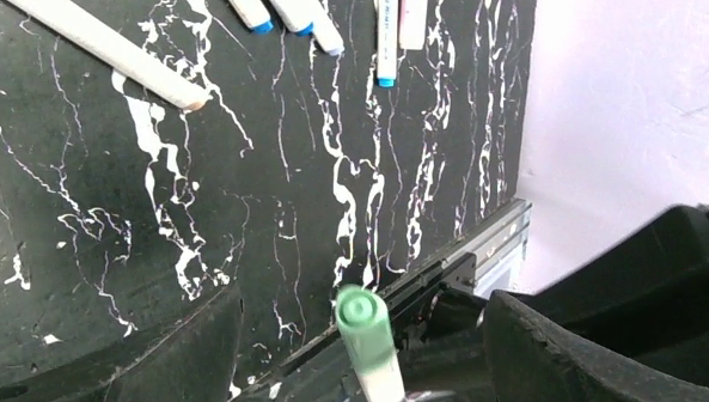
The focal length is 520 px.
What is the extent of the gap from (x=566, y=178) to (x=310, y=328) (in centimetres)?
46.6

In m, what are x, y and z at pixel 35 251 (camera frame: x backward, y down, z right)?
(-0.214, 0.021, -0.132)

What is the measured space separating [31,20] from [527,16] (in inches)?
21.34

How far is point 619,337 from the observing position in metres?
0.166

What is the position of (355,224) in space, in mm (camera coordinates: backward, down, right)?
(-403, 19, 1)

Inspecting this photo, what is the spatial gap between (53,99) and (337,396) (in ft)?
1.051

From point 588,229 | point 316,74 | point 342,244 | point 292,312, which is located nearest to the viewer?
point 316,74

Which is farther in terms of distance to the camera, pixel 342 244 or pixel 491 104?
pixel 491 104

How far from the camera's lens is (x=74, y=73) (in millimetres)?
216

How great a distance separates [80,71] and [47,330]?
0.112 meters

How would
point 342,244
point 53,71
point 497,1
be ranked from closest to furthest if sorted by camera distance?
point 53,71 < point 342,244 < point 497,1

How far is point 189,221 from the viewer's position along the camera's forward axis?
276 mm

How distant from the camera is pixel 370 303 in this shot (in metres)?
0.123

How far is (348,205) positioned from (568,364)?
1.006 feet

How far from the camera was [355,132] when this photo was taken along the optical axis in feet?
1.248

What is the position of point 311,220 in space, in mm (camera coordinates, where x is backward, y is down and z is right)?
(-358, 14, -29)

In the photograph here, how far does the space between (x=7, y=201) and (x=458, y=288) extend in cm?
46.6

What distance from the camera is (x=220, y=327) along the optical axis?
0.430ft

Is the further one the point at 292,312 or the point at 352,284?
the point at 352,284

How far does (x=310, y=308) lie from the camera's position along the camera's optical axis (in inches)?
14.85

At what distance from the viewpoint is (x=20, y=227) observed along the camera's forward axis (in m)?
0.208

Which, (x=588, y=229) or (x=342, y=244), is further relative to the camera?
(x=588, y=229)

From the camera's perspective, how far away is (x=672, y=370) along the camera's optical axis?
140 mm
